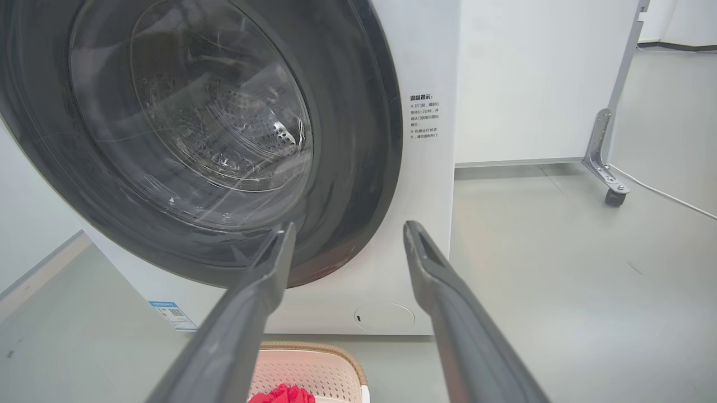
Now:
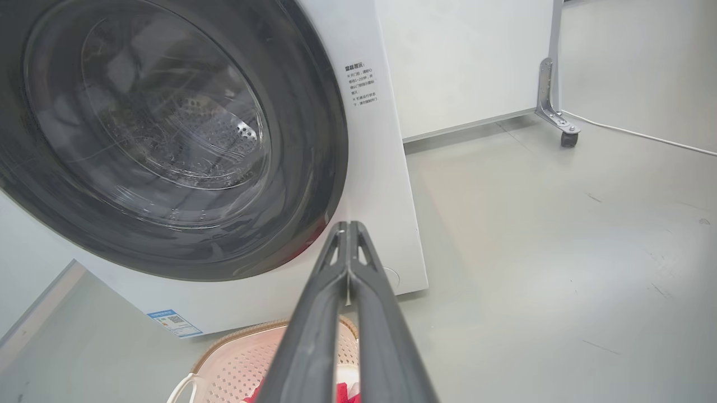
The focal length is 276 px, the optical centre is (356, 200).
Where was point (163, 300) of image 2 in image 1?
[166, 292]
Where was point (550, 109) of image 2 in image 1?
[598, 162]
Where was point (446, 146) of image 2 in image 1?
[480, 179]
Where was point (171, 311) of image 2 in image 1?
[173, 304]
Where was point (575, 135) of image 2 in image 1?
[622, 195]
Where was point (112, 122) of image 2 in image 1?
[152, 106]
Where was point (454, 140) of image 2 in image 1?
[489, 174]
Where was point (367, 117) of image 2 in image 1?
[423, 152]
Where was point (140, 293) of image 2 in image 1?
[146, 280]
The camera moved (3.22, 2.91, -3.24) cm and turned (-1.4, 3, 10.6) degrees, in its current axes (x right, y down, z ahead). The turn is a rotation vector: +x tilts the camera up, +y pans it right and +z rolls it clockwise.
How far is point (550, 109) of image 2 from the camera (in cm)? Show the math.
Same point in image 1: (598, 162)
Lens distortion: too large to triangulate
Depth: about 93.5 cm
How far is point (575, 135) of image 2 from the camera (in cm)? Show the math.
Same point in image 1: (622, 195)
Lens distortion: too large to triangulate
Depth: about 81.4 cm
